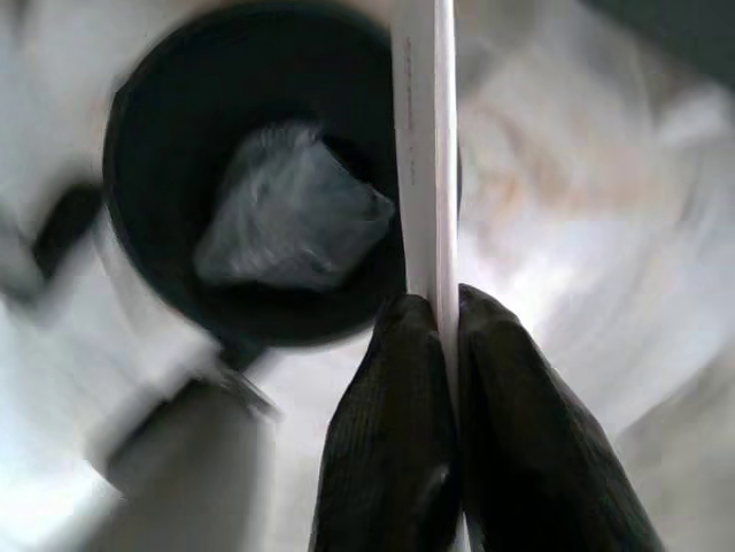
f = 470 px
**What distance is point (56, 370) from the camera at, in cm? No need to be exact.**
63 centimetres

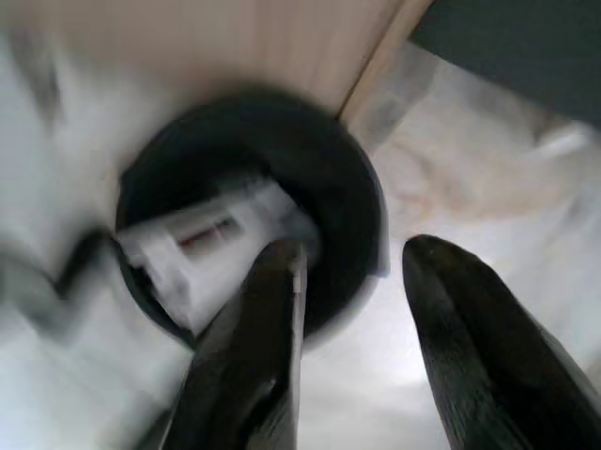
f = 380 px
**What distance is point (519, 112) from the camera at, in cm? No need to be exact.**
82 centimetres

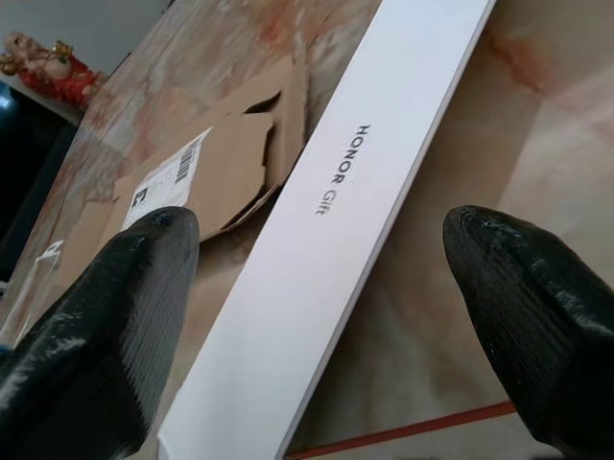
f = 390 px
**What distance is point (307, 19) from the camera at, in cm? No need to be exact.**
30 centimetres

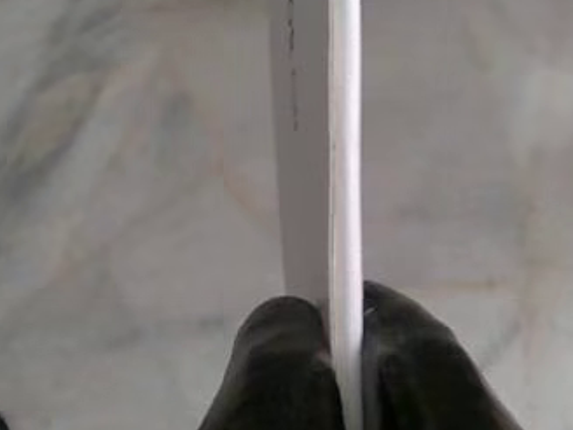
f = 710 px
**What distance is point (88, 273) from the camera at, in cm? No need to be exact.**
69 centimetres

